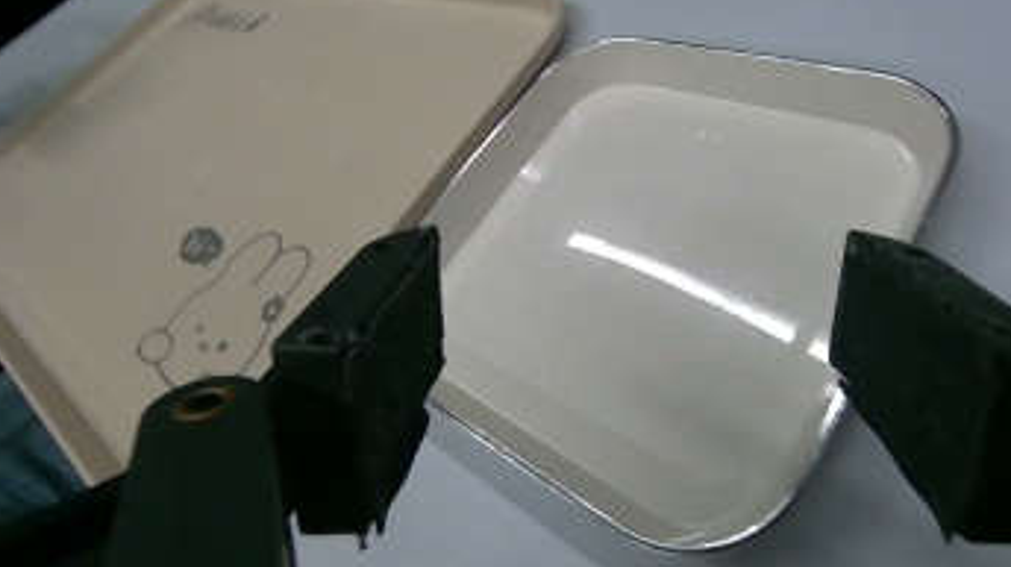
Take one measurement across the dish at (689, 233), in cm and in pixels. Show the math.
Physical size ≈ 15.3 cm
Opposite edges: (558, 490), (748, 53)
Apparent size = √((748 − 558)² + (490 − 53)²) = 477 px
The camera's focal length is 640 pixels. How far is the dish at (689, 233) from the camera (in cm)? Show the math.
Depth = focal length × physical size / apparent size = 640 × 15.3 / 477 = 20.5 cm
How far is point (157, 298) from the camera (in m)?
0.28
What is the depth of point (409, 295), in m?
0.08
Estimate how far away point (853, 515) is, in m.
0.15
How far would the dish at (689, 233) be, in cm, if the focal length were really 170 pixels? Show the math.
Depth = focal length × physical size / apparent size = 170 × 15.3 / 477 = 5.5 cm
